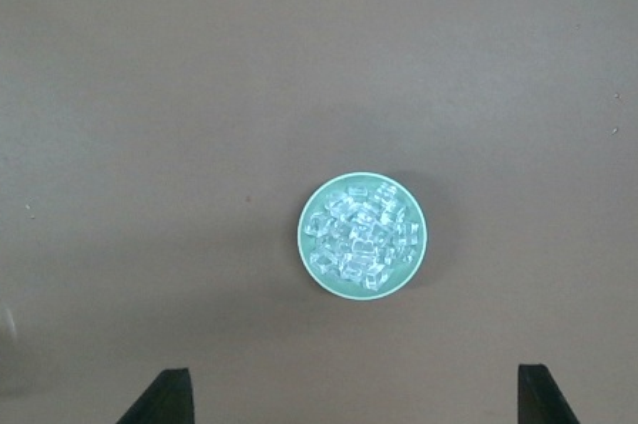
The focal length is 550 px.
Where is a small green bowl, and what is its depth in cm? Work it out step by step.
Pixel: (403, 273)
Edges: (362, 172), (362, 299)
Span in the image = 299 - 172 = 127 px
Real span ≈ 13.4 cm
Depth = focal length · real span / span in the image = 550 · 13.4 / 127 = 58.0 cm
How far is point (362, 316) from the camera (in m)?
0.631
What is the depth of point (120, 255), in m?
0.624
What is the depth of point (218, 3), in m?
0.607
